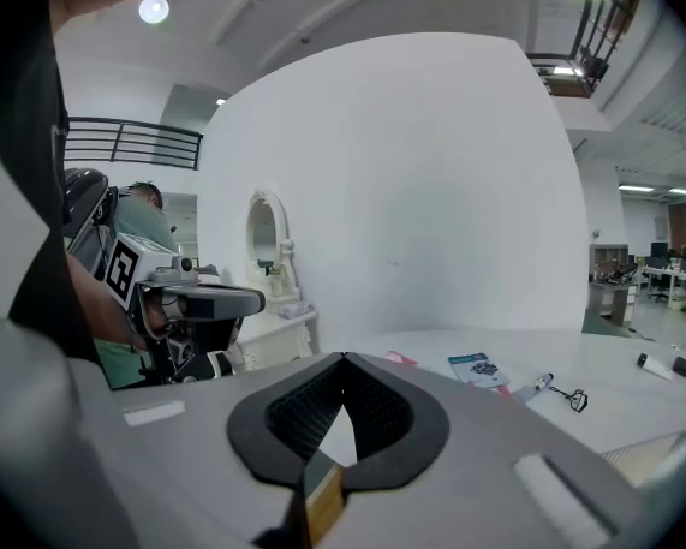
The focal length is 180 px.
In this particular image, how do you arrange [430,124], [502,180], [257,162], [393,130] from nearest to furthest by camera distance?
1. [502,180]
2. [430,124]
3. [393,130]
4. [257,162]

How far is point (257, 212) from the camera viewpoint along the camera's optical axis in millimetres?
1299

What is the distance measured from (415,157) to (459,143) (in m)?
0.187

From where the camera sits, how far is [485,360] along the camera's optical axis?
0.387 meters

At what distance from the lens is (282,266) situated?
1108 millimetres

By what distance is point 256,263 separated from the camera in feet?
4.617

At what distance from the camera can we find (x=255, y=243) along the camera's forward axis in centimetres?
140.8

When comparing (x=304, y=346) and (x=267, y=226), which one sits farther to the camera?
(x=267, y=226)

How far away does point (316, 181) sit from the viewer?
0.953 m

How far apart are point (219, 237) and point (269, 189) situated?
1174mm

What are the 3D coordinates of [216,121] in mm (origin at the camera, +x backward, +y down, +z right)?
(-1977, -2361, -1984)

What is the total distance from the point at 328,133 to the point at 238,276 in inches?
58.34

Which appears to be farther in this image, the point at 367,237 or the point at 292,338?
the point at 292,338

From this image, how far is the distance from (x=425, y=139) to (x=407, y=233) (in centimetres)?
40.5

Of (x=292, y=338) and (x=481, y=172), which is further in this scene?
(x=292, y=338)

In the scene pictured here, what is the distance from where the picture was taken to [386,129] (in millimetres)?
682

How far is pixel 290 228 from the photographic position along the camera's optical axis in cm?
112.2

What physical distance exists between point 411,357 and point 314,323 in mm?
715

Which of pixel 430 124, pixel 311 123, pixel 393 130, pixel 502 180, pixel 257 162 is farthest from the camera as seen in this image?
pixel 257 162

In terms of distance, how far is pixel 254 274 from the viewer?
1388 mm

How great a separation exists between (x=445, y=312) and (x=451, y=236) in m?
0.301

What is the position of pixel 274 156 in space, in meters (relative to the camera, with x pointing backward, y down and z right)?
(-1.152, -0.863, -0.508)

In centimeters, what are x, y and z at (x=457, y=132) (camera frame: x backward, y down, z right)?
(-52.3, -55.3, 44.2)
